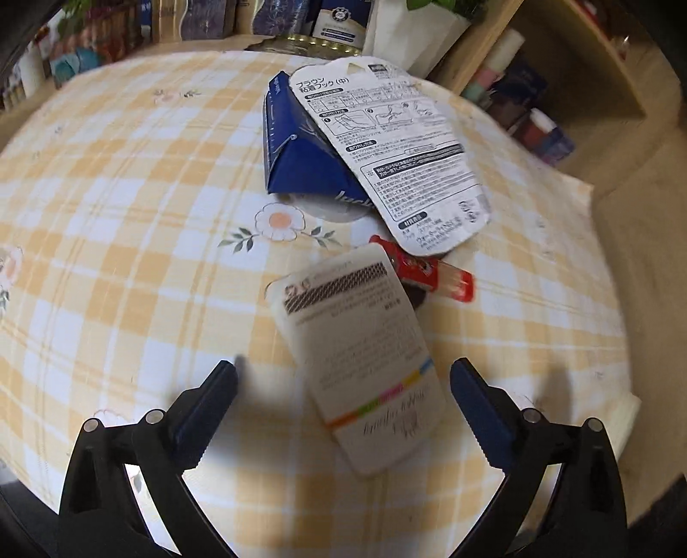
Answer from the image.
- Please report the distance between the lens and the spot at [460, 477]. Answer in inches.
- Somewhere near 4.8 in.
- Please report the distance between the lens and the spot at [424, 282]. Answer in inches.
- Somewhere near 6.0 in.
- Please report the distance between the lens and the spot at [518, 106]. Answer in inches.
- Somewhere near 14.7 in.
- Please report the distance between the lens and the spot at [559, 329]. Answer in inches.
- Somewhere near 7.9 in.
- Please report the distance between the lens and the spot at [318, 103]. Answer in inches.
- Somewhere near 5.6 in.
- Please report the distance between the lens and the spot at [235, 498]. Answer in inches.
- Somewhere near 3.5 in.
